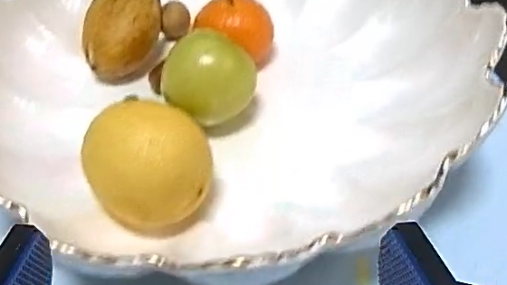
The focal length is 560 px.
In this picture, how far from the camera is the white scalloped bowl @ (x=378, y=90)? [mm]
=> It's about 301 millimeters away.
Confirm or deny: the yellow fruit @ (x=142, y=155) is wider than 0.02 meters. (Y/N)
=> Y.
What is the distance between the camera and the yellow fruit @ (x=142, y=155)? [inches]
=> That's 8.8 inches.
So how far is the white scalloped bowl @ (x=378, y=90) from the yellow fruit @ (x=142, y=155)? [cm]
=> That's roughly 14.5 centimeters.
